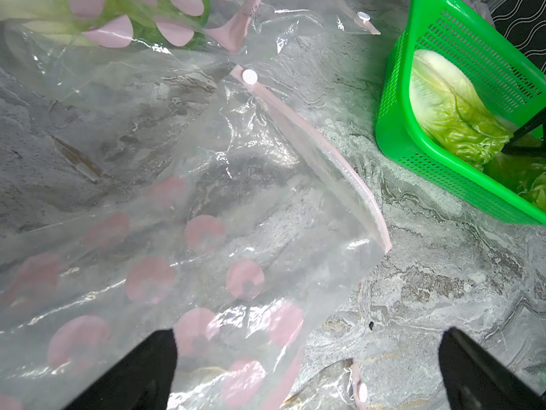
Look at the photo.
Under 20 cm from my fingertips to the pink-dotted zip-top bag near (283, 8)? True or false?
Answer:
false
